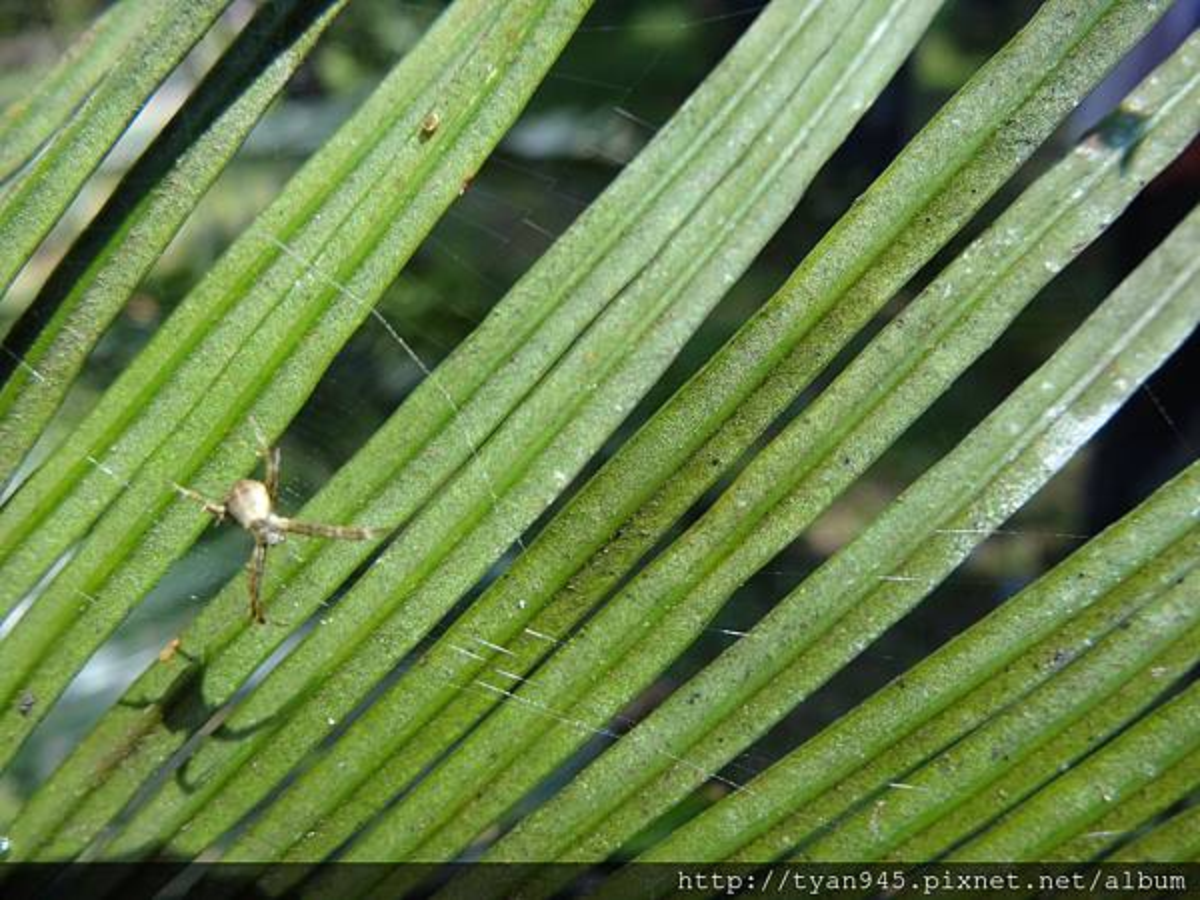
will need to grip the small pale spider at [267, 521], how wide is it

Around 12 millimetres.

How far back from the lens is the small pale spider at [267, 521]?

Around 131 millimetres.

